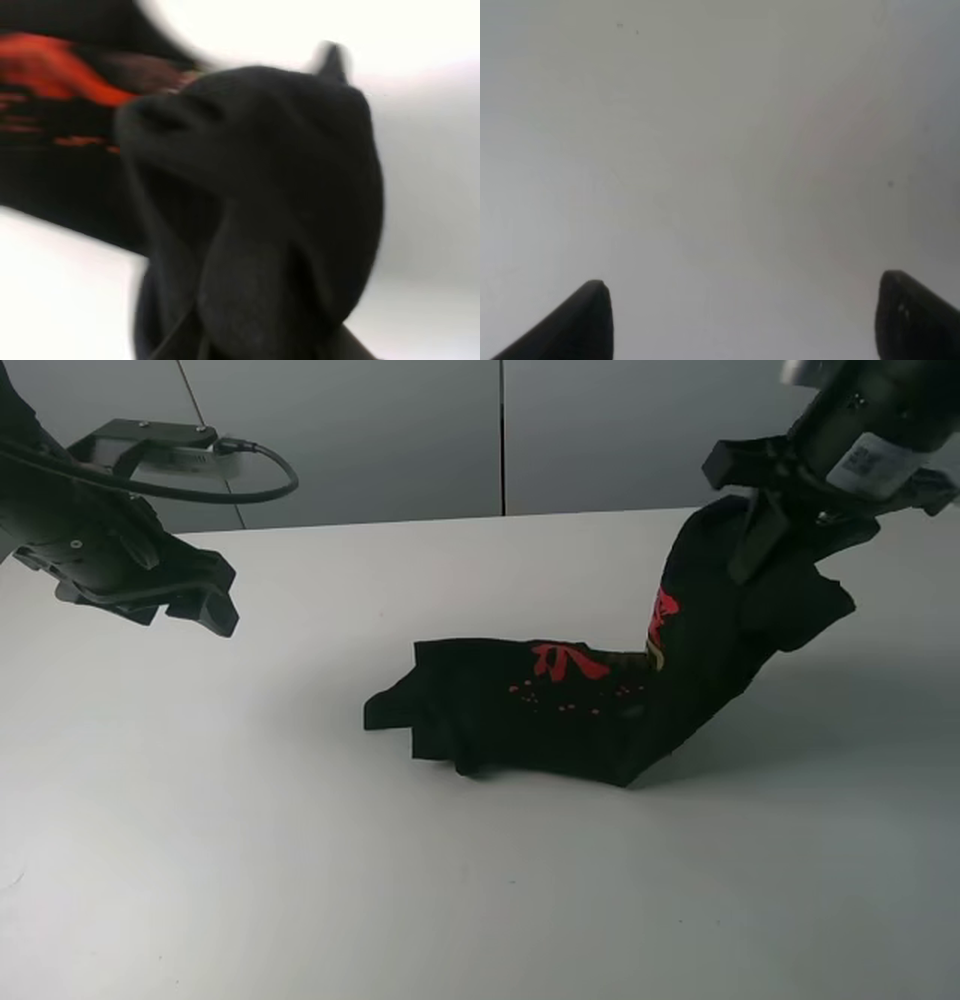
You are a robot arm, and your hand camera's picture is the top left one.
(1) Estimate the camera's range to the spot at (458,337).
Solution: 26.8 centimetres.
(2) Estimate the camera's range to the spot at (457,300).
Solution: 26.4 centimetres.
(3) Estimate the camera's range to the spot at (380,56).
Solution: 24.7 centimetres.
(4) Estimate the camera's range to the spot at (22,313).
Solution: 36.1 centimetres.
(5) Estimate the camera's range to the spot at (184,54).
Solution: 27.4 centimetres.
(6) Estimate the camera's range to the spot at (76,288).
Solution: 33.9 centimetres.
